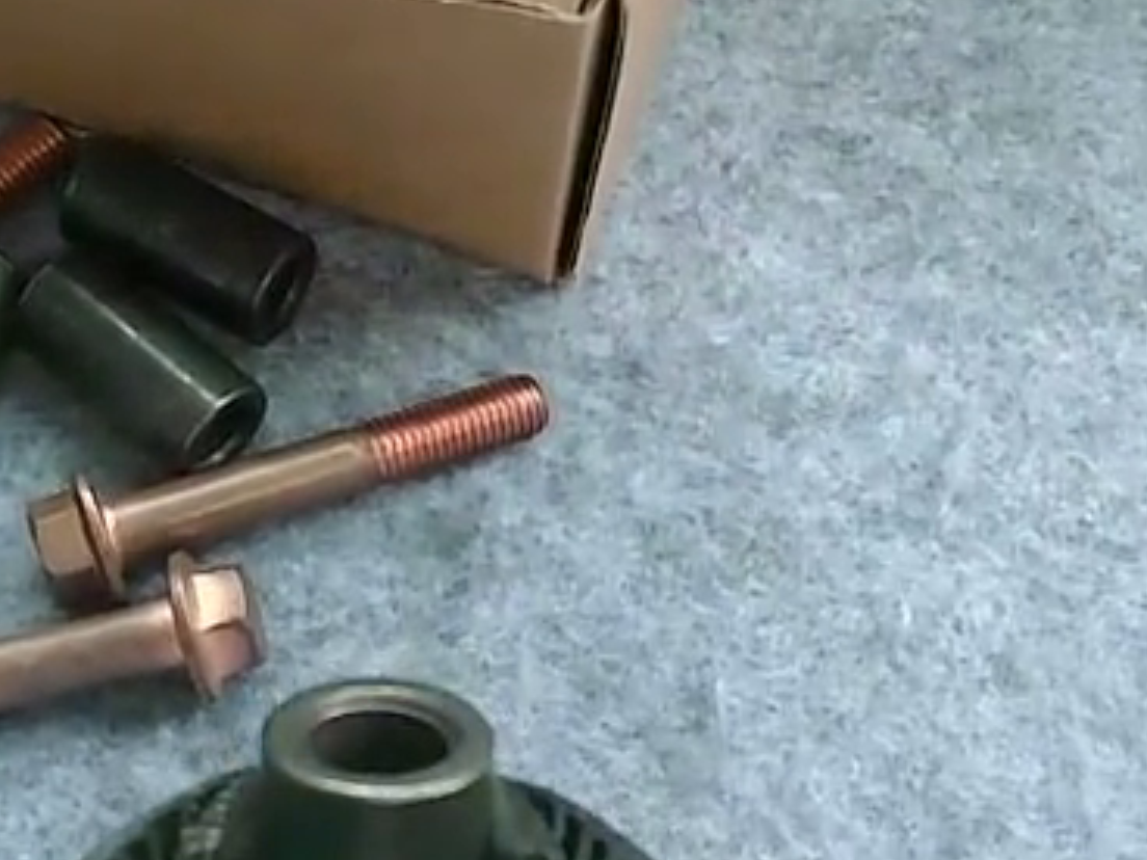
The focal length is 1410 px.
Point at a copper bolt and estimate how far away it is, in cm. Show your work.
Location: (91, 540)
Edges: (38, 562), (512, 377)
Size in pixels = √((512 − 38)² + (562 − 377)²) = 509 px
Physical size ≈ 7.2 cm
Depth = focal length × physical size / size in pixels = 1410 × 7.2 / 509 = 19.9 cm
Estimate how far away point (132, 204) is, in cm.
20.6
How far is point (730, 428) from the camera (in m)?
0.215
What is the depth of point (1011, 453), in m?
0.216
